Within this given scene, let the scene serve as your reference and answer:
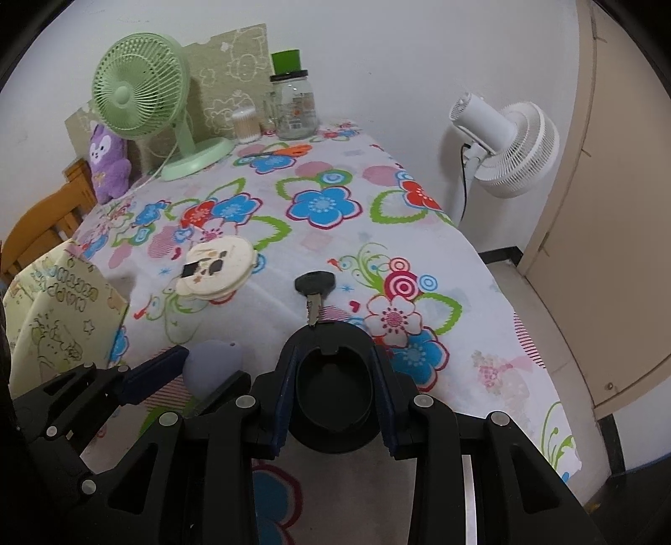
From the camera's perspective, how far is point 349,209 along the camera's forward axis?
0.852ft

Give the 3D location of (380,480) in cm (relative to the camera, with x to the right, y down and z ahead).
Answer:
(2.5, 10.4, 10.9)

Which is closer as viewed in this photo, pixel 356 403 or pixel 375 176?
pixel 356 403

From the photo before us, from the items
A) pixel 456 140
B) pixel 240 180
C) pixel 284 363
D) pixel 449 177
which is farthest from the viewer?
pixel 449 177

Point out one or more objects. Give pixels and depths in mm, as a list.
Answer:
- flowered tablecloth [319,206]: 269 mm
- black-headed key [315,289]: 192 mm
- white fan [503,147]: 439 mm

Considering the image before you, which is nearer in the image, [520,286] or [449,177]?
[449,177]

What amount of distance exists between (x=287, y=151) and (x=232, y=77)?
27.6 cm

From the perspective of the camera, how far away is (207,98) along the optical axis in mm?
421

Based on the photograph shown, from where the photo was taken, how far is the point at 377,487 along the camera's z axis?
10.6cm

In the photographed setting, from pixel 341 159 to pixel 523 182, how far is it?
408mm

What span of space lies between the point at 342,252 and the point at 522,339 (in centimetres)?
16.4

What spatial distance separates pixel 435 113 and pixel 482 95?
7.08 inches

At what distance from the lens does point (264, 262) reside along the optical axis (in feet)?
0.720

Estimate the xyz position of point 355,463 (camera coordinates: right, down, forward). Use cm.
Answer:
(1.2, 9.6, 11.7)

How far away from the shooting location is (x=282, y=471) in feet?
0.378

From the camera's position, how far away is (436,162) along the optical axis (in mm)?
665

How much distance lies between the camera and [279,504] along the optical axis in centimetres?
10.2

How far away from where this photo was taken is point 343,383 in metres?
0.115
